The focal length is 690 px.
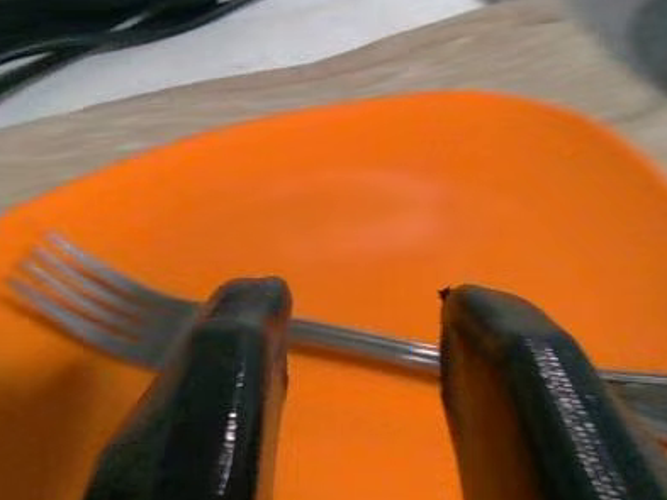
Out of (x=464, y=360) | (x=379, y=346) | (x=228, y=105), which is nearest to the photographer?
(x=464, y=360)

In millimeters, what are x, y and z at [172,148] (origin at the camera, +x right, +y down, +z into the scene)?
(-59, -37, 249)

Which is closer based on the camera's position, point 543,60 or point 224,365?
point 224,365

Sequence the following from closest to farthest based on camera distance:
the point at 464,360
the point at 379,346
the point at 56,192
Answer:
the point at 464,360 < the point at 379,346 < the point at 56,192

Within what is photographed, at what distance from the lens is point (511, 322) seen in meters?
0.081

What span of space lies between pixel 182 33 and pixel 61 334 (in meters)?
0.218

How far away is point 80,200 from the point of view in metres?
0.227

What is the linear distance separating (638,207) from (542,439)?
17.5 centimetres

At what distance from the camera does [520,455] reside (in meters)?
0.067

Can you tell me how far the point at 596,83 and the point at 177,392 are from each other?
0.261 meters

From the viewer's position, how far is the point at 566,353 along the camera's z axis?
7.4 cm

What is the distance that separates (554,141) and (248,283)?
0.569ft

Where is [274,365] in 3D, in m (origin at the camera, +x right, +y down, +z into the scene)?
(-0.007, 0.013, 0.077)

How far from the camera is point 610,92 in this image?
279 mm

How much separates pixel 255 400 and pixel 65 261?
0.158m

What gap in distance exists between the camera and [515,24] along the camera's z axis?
31.8 centimetres

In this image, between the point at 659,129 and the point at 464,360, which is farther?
the point at 659,129

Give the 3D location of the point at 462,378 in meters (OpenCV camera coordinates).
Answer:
(0.017, 0.017, 0.090)

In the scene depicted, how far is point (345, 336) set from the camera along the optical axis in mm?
188

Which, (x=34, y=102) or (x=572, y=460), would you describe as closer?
(x=572, y=460)

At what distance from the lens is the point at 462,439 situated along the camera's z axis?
0.091m

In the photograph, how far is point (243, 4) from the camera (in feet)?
1.223

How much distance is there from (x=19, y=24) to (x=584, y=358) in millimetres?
338
